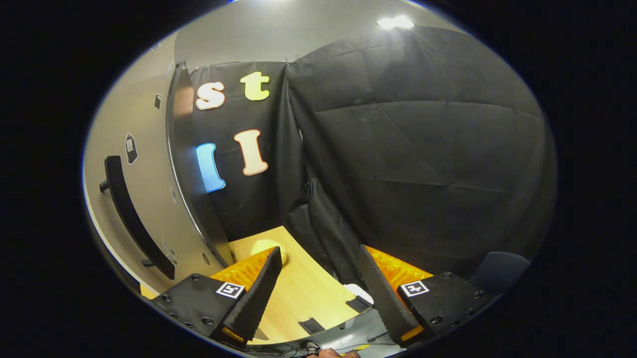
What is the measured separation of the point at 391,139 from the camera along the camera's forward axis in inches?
21.82

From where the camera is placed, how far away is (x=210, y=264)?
11.16 inches

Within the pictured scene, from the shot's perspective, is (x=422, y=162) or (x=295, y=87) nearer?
(x=422, y=162)

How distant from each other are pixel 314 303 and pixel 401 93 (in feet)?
2.996

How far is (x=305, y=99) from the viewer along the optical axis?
793mm

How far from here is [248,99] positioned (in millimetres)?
793

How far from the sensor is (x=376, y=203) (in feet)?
2.170

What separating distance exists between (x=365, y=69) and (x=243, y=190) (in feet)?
3.182

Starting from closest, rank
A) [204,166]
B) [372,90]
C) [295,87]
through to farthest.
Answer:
[372,90]
[204,166]
[295,87]

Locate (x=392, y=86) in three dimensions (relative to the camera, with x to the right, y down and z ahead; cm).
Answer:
(29.1, -43.6, 48.0)

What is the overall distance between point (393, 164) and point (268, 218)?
82.8 cm

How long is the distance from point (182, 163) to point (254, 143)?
1.956 feet

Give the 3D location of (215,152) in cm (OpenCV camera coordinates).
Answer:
(-57.2, -18.7, 72.8)

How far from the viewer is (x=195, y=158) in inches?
18.43

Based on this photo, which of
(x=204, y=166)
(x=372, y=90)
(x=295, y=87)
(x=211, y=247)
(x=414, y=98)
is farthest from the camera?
(x=295, y=87)

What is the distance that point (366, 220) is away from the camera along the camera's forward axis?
0.732 metres

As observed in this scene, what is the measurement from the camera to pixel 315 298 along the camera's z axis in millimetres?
405

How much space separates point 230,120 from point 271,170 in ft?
1.460

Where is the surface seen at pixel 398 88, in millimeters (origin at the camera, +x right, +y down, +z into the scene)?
(310, -423, 467)

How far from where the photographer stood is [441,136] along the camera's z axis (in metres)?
0.419

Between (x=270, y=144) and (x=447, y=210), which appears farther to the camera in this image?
(x=270, y=144)

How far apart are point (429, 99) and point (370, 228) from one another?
0.702 meters

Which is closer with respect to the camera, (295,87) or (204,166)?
(204,166)
